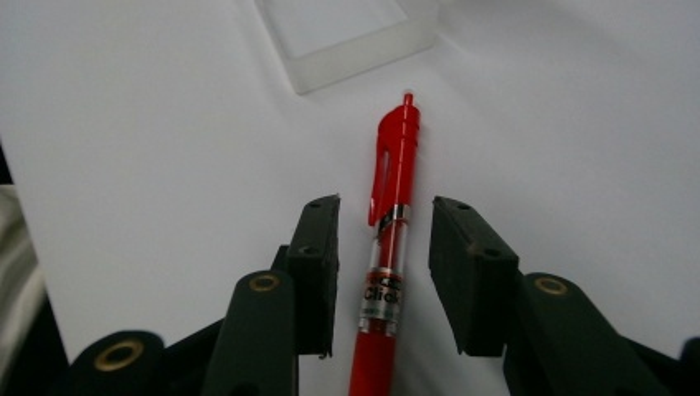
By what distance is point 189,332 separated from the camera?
0.12 meters

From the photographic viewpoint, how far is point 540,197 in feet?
0.43

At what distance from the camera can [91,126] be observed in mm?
169

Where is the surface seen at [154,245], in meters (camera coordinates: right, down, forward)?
(-0.075, 0.018, 0.138)

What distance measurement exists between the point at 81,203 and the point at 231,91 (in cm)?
8.0

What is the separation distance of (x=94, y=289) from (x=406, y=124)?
134mm

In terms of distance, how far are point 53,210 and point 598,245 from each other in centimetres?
21.2

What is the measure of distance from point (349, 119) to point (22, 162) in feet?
0.50

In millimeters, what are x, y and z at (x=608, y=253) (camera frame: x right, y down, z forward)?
(88, 19, 121)

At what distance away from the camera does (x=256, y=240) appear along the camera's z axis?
135 millimetres

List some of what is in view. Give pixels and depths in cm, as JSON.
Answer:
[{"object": "red pen", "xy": [387, 248], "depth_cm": 10.0}]

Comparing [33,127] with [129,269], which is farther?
[33,127]

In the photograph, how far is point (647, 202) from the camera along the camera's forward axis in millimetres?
127

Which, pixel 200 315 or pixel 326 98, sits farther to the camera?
pixel 326 98

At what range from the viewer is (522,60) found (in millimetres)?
161

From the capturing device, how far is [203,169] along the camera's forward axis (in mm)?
152

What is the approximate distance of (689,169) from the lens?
13.1 centimetres

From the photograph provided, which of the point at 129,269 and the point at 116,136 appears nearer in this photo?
the point at 129,269
